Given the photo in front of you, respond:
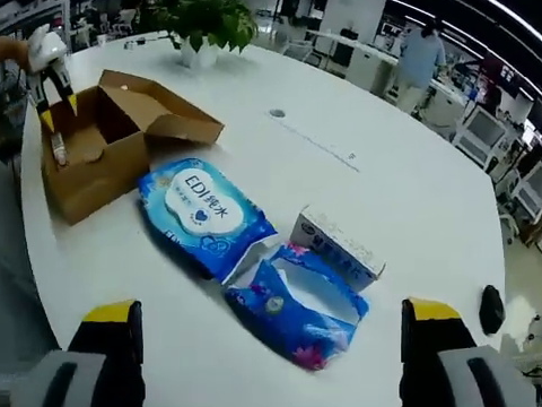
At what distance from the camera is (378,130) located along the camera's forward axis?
0.626 m

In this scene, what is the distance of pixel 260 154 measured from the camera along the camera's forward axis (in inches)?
17.23

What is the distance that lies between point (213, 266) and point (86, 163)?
0.211 m

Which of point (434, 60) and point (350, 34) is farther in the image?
point (350, 34)

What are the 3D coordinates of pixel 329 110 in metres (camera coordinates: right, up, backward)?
(0.170, 0.272, -0.645)

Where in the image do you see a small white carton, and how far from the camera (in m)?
(339, 245), 0.252 m

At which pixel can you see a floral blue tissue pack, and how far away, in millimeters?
(298, 301), 199 millimeters

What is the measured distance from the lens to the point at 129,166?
0.297 m

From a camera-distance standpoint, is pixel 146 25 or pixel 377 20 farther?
pixel 377 20

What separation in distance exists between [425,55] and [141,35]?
261.6 centimetres

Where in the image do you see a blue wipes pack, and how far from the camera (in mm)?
[203,209], 278 mm

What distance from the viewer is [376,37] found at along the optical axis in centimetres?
406.4

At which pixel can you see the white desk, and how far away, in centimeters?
(383, 193), 42.7 centimeters

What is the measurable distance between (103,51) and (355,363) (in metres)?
1.712

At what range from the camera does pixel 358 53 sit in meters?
2.491

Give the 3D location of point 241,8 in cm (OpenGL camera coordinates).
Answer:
(-10.1, 65.7, -60.1)

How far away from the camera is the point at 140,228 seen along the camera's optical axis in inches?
11.29

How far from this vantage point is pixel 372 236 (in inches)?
13.79

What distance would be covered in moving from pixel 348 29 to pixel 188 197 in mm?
5552

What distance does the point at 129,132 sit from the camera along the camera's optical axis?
1.046ft

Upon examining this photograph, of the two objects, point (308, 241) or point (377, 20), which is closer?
point (308, 241)
